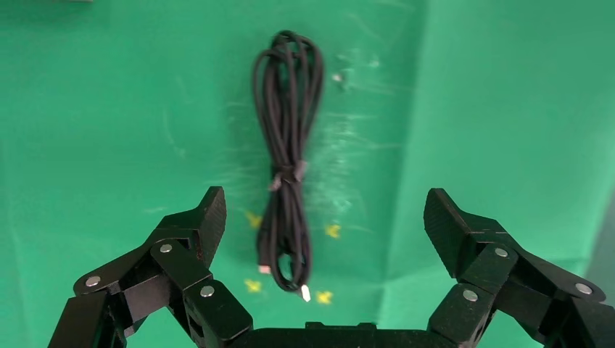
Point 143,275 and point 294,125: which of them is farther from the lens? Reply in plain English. I think point 294,125.
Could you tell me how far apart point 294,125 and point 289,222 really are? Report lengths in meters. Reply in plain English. Around 0.068 metres.
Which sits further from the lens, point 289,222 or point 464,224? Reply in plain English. I'd go with point 289,222.
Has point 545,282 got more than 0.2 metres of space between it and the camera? nope
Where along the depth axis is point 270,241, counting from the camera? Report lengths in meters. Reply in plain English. Point 270,241 sits about 0.221 metres away.
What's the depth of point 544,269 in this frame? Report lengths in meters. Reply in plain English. It's about 0.098 metres away.
